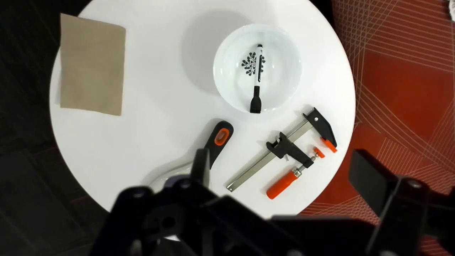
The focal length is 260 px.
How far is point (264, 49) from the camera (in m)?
0.467
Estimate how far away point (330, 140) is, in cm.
54.7
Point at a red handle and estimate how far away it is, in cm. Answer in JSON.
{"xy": [283, 185], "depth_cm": 58.0}
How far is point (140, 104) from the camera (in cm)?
49.5
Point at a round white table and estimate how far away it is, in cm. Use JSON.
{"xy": [160, 106], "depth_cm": 50.0}
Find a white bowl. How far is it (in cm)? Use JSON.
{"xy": [284, 78], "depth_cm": 48.2}
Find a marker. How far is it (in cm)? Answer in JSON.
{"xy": [258, 71], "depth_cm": 47.7}
